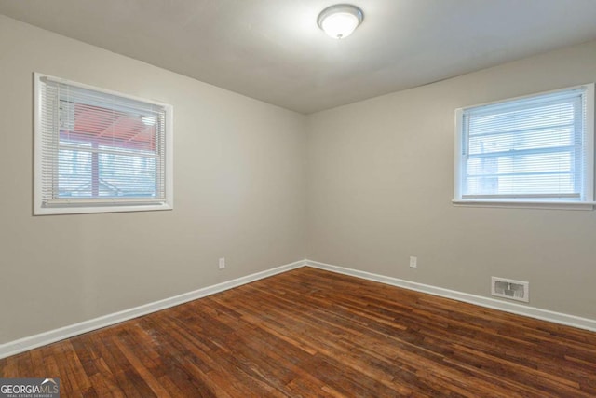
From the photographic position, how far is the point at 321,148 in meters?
4.34

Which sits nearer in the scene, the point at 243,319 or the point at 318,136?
the point at 243,319

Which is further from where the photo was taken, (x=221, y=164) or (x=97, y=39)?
(x=221, y=164)

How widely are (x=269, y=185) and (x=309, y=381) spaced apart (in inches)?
106

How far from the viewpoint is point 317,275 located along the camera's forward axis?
4.02 meters

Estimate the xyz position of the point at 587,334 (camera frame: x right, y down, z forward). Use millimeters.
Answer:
(2449, 1144, 2311)

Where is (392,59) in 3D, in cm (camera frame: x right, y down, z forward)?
(91, -135, 263)

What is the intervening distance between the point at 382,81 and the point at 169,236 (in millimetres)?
2948

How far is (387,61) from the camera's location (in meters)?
2.69

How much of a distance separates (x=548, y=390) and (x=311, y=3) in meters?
2.91

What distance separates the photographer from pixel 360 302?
119 inches

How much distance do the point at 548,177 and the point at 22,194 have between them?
4528mm

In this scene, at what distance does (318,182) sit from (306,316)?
88.7 inches

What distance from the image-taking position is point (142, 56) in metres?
2.58

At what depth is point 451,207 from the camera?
3119mm

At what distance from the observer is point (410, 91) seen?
339 cm

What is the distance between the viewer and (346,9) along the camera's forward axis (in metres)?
1.89

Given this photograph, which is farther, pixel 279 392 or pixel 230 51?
pixel 230 51

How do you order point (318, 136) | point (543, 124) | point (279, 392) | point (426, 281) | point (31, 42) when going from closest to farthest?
point (279, 392) < point (31, 42) < point (543, 124) < point (426, 281) < point (318, 136)

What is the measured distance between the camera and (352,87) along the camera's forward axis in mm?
3340

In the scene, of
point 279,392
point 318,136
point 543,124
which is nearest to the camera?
point 279,392

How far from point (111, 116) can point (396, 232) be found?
340 centimetres

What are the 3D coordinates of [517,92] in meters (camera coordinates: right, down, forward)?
(2.16, -1.05, 2.69)
